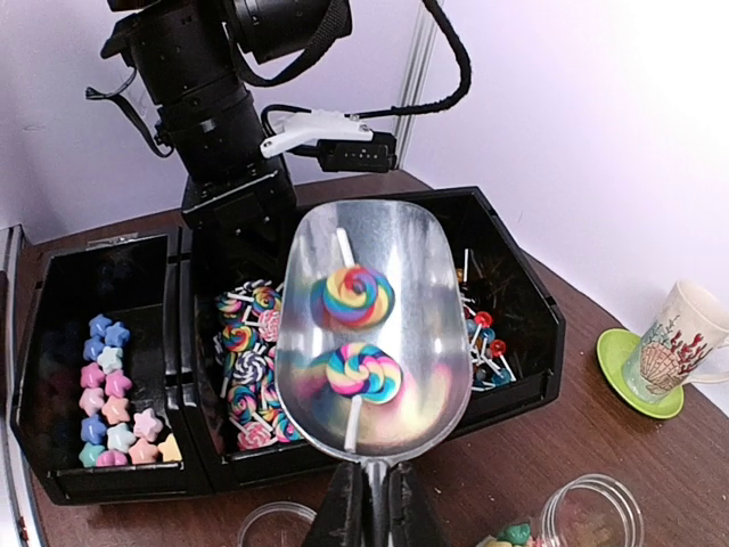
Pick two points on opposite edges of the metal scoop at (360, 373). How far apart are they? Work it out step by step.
Actual span ≈ 5.7 cm
Endpoints: (277, 373), (471, 373)
Apparent span = 471 - 277 = 194 px
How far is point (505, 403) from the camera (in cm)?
23.9
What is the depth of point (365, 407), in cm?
11.4
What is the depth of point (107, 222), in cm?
48.1
